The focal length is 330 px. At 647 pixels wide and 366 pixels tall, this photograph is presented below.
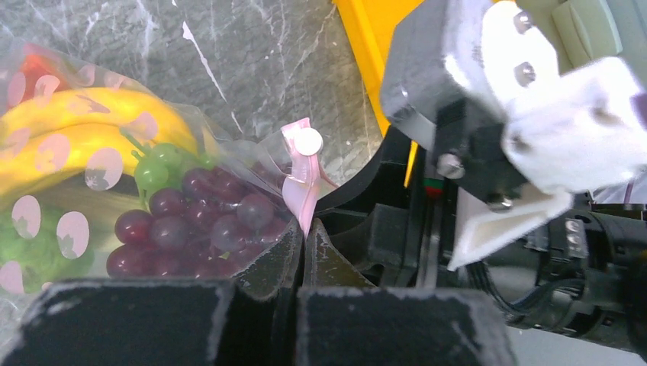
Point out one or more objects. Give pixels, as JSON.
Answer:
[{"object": "pink zipper", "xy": [300, 191]}]

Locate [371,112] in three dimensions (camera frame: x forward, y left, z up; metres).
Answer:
(0.438, -0.066, 0.097)

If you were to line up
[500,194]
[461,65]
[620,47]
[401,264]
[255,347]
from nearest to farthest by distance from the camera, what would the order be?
[255,347] < [461,65] < [500,194] < [401,264] < [620,47]

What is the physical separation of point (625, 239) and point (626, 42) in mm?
434

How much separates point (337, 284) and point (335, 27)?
42.1 cm

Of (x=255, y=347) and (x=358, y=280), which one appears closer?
(x=255, y=347)

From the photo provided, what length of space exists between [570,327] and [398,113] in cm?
12.8

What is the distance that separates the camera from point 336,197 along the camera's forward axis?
0.569ft

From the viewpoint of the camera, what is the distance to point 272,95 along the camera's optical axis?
1.306ft

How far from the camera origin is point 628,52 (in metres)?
0.413

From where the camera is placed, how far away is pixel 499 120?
0.075 metres

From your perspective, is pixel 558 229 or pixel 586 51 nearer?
pixel 558 229

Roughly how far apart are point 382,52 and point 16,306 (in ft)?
1.617

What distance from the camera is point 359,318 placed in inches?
1.26

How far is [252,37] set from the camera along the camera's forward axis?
1.296 ft

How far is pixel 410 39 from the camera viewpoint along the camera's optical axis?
8.9cm

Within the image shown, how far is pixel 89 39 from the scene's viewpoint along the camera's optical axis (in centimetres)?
34.1

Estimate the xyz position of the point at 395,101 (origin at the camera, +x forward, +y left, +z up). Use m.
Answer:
(0.082, -0.018, 0.021)
